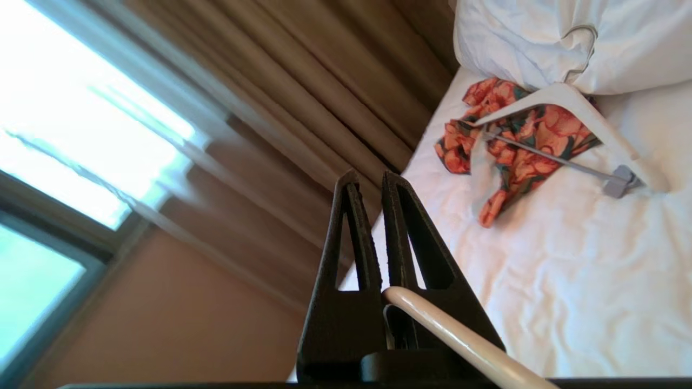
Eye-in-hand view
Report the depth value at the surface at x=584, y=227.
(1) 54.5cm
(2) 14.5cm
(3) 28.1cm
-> (1)
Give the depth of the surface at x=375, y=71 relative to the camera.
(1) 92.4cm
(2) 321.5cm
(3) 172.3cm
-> (3)
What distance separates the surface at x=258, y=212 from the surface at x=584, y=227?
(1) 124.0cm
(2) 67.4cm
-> (1)
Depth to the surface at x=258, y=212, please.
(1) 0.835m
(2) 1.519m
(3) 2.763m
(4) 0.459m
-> (2)
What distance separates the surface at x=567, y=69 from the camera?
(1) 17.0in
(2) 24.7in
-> (2)
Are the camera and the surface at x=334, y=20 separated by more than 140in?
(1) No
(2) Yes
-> (1)
